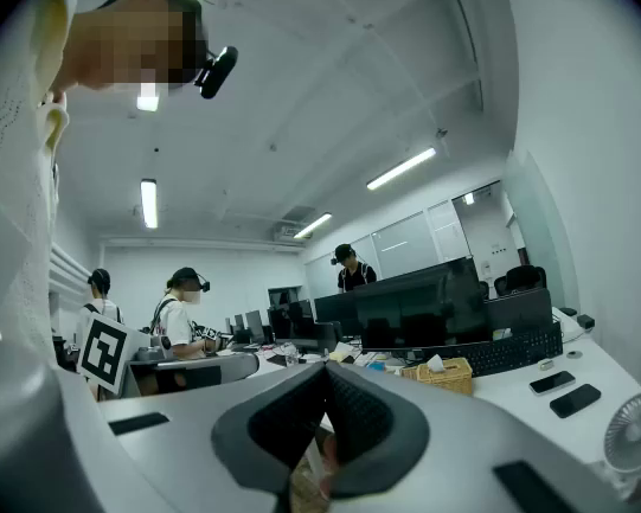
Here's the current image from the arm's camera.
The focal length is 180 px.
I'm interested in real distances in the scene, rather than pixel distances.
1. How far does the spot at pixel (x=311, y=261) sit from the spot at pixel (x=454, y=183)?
Approximately 3.86 m.
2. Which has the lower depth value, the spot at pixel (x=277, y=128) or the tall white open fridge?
No tall white open fridge in view, so I can't say.
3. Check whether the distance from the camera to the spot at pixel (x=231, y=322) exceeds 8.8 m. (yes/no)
no
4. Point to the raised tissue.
(x=433, y=364)
